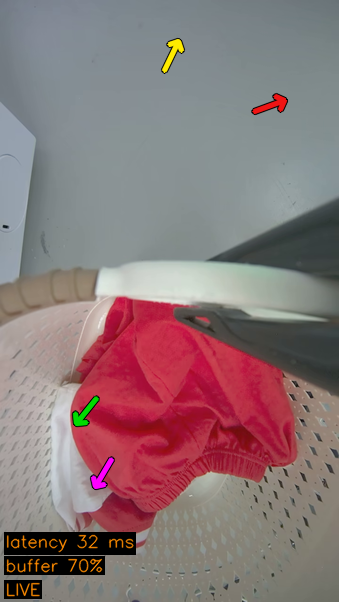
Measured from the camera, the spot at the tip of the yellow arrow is 23 cm away.
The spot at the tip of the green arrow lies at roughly 20 cm from the camera.
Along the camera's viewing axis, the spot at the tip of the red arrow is 24 cm out.
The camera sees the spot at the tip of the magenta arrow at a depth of 22 cm.
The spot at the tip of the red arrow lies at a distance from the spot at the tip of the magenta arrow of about 44 cm.
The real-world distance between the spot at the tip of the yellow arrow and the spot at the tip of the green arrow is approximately 39 cm.
